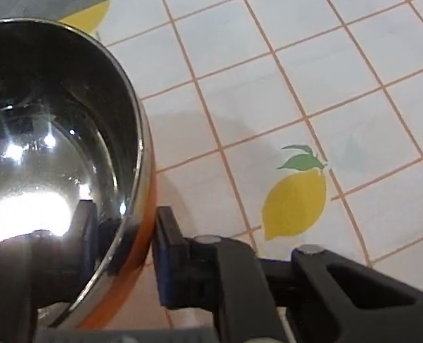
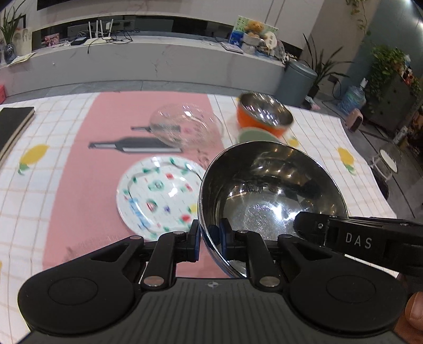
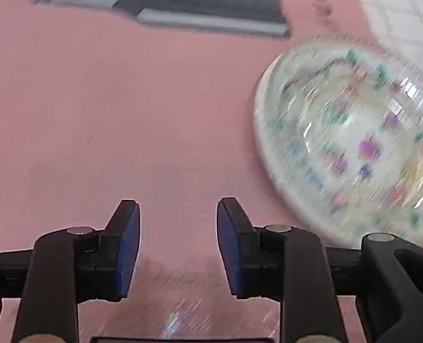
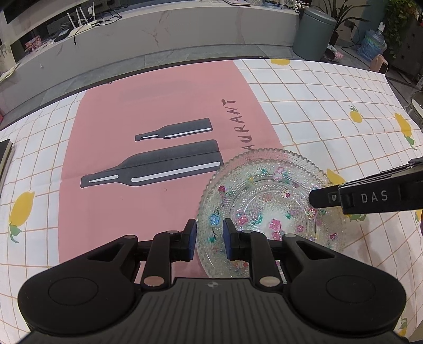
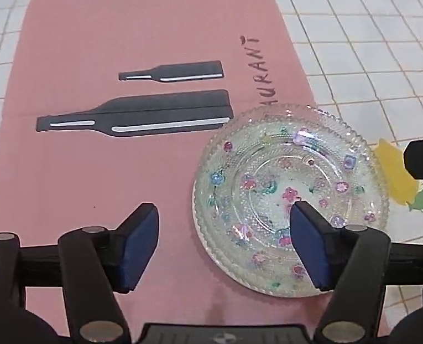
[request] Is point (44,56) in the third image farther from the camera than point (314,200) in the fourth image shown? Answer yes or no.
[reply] Yes.
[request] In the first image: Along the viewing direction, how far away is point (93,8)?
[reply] About 0.315m.
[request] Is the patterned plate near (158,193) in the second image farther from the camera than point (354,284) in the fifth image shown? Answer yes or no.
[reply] Yes.
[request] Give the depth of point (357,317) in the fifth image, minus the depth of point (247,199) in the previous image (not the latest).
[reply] -0.123m.
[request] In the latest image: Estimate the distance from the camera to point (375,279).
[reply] About 0.079m.
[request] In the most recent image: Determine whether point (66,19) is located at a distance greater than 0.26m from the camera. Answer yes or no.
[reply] Yes.
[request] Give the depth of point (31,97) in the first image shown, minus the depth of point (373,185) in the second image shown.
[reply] -0.316m.
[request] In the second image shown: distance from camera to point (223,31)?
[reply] About 1.374m.
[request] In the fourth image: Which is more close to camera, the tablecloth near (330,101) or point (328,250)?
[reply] Point (328,250).
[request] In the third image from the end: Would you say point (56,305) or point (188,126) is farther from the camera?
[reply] Point (188,126).
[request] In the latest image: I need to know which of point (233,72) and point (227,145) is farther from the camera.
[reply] Point (233,72).
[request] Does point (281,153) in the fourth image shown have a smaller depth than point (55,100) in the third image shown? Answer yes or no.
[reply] Yes.
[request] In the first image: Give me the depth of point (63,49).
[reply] About 0.143m.
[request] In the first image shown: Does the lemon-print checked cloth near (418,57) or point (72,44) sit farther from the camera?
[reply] The lemon-print checked cloth near (418,57).
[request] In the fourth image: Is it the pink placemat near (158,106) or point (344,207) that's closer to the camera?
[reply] Point (344,207).
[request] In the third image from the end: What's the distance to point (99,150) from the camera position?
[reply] About 0.242m.
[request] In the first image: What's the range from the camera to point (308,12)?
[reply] About 0.284m.
